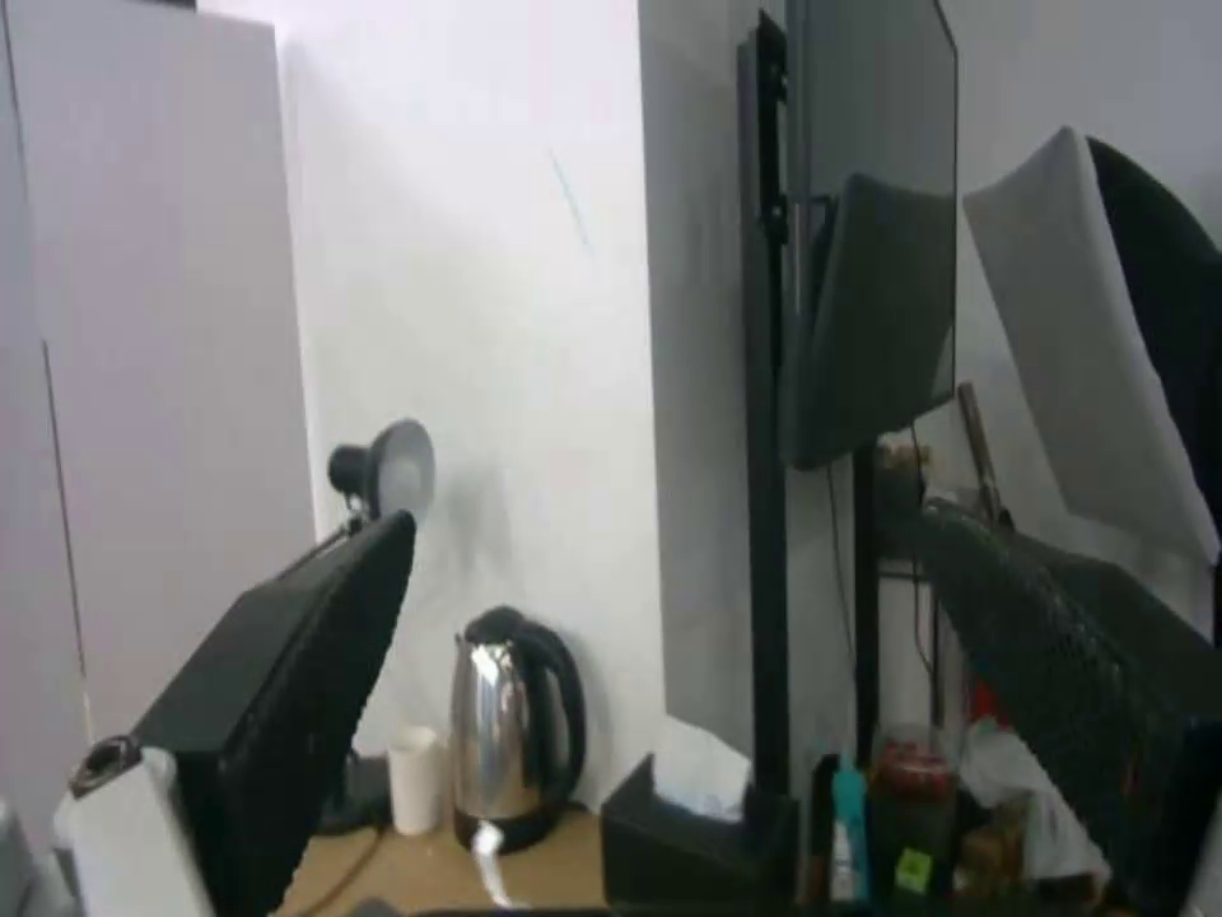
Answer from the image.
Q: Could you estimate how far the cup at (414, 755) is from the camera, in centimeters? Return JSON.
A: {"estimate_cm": 86.6}
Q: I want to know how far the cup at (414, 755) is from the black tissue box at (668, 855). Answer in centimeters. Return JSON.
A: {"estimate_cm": 38.5}
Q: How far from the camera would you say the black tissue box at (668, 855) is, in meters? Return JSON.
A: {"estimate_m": 0.694}
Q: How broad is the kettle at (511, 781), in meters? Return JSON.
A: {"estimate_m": 0.184}
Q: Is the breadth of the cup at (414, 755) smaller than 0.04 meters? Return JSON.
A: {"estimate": false}
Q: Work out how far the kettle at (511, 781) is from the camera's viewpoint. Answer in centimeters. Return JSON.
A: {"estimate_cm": 83.9}
